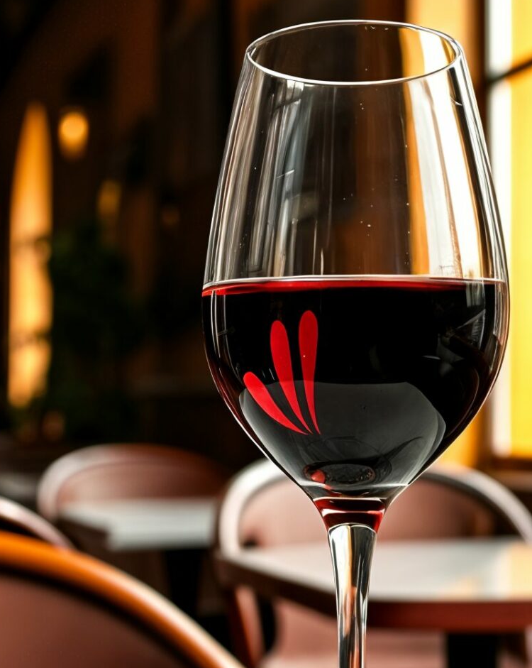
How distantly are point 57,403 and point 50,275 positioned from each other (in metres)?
0.69

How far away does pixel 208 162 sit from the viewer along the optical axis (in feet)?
20.0

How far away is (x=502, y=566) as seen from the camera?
1.98 m

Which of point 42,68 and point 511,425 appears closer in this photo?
point 511,425

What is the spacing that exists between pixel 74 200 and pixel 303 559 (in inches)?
290

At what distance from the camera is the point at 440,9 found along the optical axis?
4.46 m

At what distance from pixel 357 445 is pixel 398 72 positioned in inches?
4.9

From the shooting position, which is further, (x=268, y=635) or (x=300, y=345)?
(x=268, y=635)

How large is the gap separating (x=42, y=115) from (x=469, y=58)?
6.00m

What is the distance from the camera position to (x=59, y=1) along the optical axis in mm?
9364

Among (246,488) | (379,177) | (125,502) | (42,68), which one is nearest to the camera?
(379,177)

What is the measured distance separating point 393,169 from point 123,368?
7420 millimetres

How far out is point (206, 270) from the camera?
1.53 feet

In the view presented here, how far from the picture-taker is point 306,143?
424 mm

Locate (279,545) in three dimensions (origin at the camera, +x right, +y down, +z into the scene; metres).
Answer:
(0.03, 0.41, 2.65)

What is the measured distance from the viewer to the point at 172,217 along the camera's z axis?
6747mm

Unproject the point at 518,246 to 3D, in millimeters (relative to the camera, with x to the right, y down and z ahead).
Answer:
(773, -267, 4157)

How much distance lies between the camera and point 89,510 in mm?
3029

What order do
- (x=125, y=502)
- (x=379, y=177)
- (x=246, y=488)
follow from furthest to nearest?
(x=125, y=502) → (x=246, y=488) → (x=379, y=177)

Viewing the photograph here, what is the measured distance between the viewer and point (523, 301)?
4.11m

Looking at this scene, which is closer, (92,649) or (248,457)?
(92,649)

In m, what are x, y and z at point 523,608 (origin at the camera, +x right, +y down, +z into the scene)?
(0.31, 0.33, 1.64)

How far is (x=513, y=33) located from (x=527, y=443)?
51.5 inches
